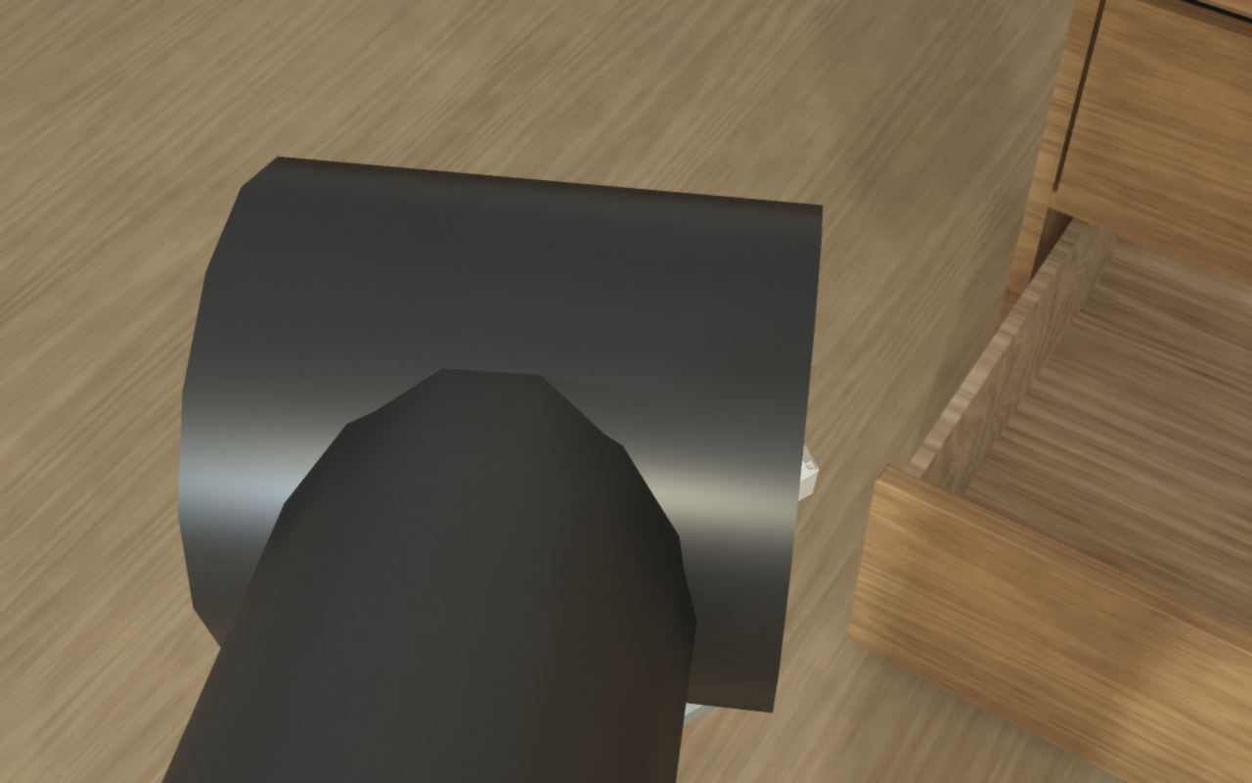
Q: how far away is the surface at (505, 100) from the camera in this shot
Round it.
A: 112 cm
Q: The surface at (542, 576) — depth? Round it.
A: 24 cm
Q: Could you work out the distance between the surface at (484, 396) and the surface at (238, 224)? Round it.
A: 6 cm
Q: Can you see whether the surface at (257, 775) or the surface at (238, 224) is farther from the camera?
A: the surface at (238, 224)
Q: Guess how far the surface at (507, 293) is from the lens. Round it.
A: 28 cm
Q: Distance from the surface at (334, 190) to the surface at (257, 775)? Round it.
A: 12 cm
